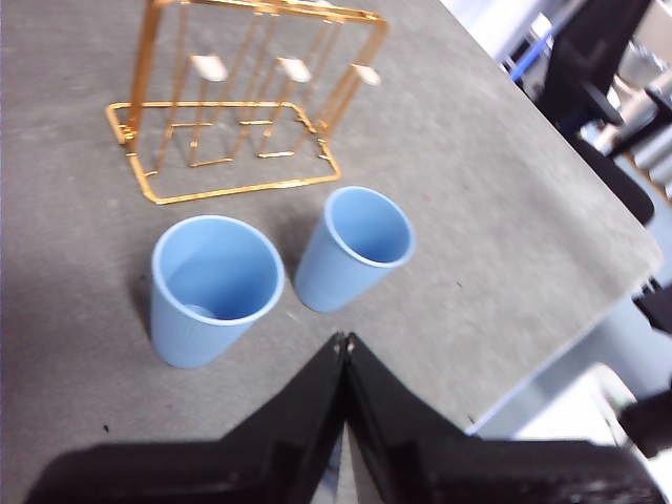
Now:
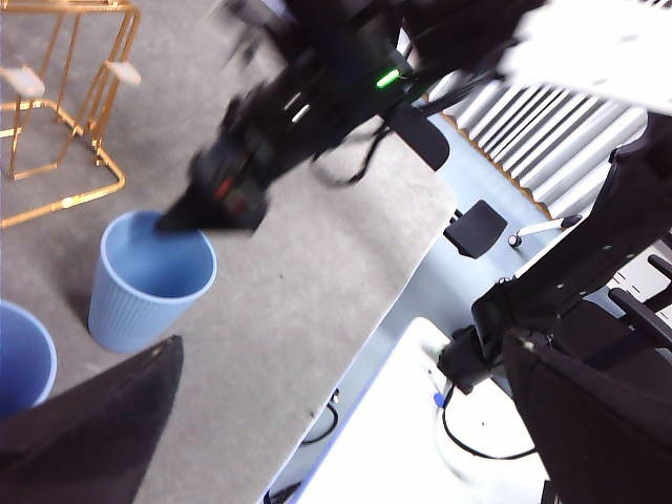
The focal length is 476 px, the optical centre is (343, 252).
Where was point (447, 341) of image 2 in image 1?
[633, 400]
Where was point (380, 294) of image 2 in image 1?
[560, 328]
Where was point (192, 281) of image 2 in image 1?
[390, 253]
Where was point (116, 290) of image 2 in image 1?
[330, 244]
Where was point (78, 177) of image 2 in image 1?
[305, 166]
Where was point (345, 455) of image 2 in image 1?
hidden
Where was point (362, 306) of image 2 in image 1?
[539, 334]
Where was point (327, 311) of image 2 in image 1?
[500, 328]
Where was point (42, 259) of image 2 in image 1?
[270, 222]
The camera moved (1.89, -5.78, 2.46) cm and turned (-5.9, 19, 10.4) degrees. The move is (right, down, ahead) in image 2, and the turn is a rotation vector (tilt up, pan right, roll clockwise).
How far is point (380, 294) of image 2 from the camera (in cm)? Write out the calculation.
Same point in image 1: (560, 328)
Lens distortion: small
With the camera's turn undone = (560, 328) rotated by (5.9, -19, -10.4) degrees = (393, 251)
Parallax in y = 251 - 294 = -43 px
Pixels from centre = 251 - 252 = -1 px
Depth = (focal length × move down - pixels from centre × move ahead) / parallax = (476 × (-5.78) - (-1) × 2.46) / (-43) = (-2751.28 - (-2.46)) / (-43) = -2748.82 / (-43) = 63.9 cm
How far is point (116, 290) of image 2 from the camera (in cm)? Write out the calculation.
Same point in image 1: (330, 244)
Lens distortion: small
With the camera's turn undone = (330, 244) rotated by (5.9, -19, -10.4) degrees = (158, 210)
Parallax in y = 210 - 290 = -80 px
Pixels from centre = 210 - 252 = -42 px
Depth = (focal length × move down - pixels from centre × move ahead) / parallax = (476 × (-5.78) - (-42) × 2.46) / (-80) = (-2751.28 - (-103.32)) / (-80) = -2647.96 / (-80) = 33.1 cm
